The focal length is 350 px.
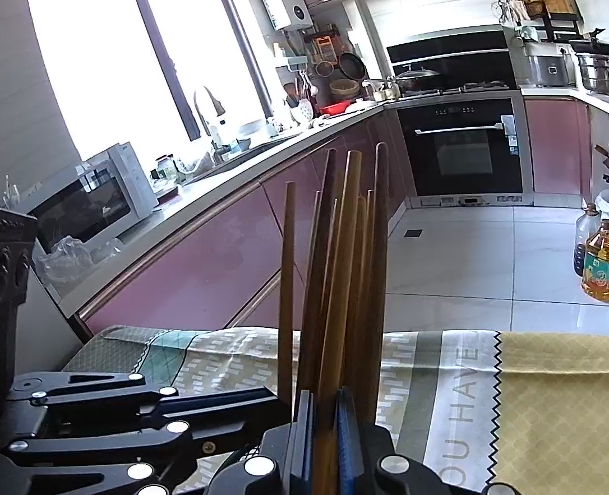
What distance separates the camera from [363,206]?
0.136 metres

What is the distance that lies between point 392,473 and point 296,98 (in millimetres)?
2351

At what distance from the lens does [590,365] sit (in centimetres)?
19.2

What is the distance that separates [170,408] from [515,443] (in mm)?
217

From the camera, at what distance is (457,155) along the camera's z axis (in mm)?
2032

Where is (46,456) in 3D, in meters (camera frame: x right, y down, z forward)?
(-0.080, 0.056, 0.067)

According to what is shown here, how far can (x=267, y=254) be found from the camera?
1156 mm

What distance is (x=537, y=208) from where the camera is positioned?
6.100 feet

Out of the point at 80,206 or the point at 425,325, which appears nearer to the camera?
the point at 80,206

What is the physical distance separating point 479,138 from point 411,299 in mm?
1181

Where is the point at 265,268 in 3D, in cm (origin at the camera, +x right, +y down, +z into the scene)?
(-12.9, 6.8, 114.4)

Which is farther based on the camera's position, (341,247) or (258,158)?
(258,158)

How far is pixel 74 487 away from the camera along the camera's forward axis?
0.205 feet

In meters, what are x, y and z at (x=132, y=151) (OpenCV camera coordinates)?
(-0.519, -0.315, 0.932)

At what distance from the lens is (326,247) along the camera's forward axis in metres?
0.136

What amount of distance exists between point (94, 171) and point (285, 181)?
676mm

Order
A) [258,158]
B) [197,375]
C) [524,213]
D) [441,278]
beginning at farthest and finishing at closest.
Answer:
[524,213] > [441,278] > [258,158] > [197,375]

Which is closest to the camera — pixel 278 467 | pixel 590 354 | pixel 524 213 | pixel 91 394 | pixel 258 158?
pixel 278 467

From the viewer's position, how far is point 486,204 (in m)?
2.078

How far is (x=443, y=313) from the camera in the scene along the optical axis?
136.1cm

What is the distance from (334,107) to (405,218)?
2.965 feet

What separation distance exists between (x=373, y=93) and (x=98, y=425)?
2.634 m

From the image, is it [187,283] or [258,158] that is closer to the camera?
[187,283]
